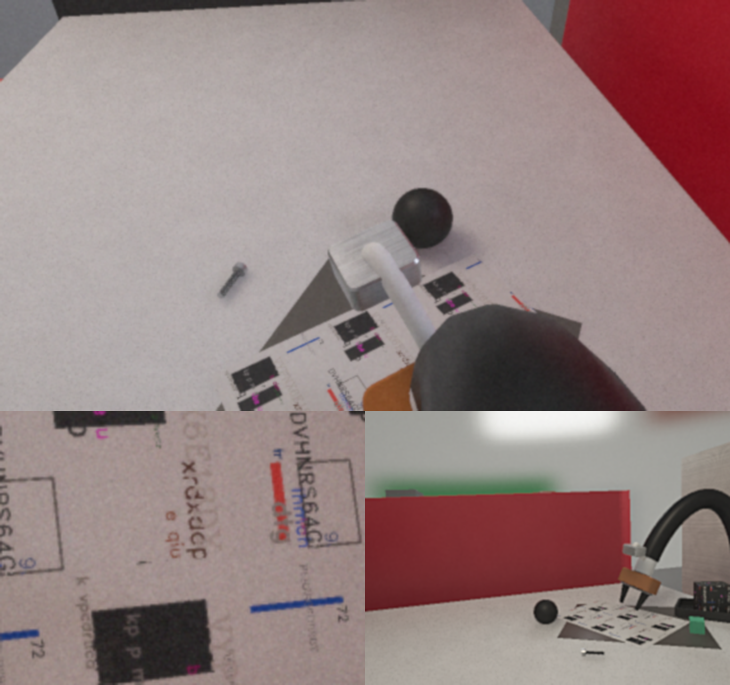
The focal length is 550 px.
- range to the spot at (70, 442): 179 mm
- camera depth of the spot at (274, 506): 192 mm
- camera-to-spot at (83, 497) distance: 176 mm
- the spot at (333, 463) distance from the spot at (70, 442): 91 mm
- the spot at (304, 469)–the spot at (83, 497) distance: 78 mm
